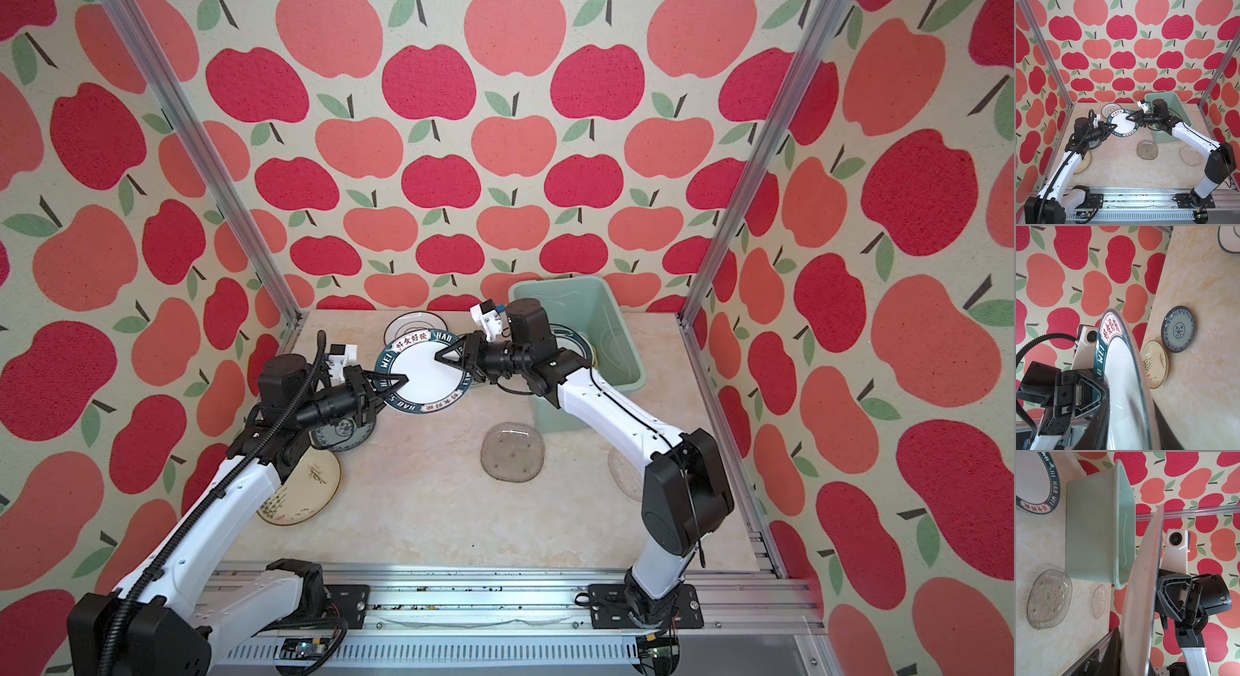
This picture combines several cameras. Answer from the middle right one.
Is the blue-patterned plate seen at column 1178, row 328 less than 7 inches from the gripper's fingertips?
no
